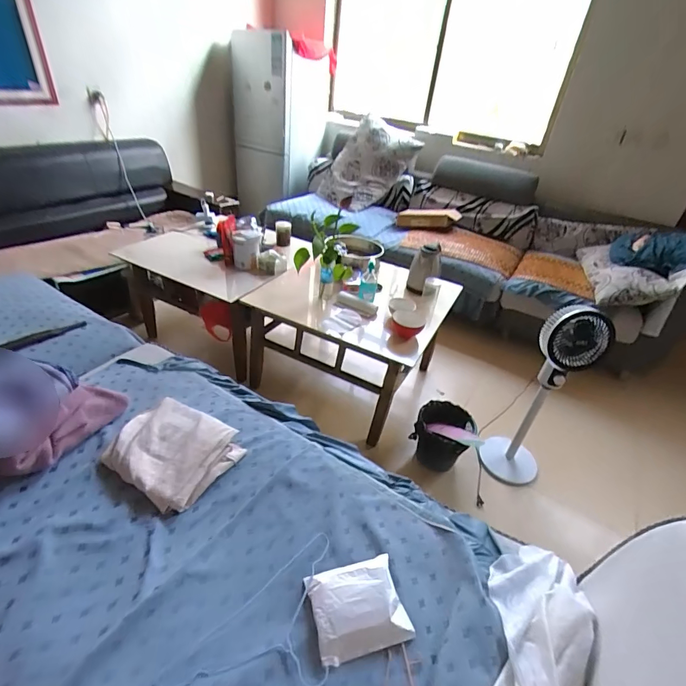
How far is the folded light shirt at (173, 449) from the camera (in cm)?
110.4
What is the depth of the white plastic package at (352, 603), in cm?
82.2
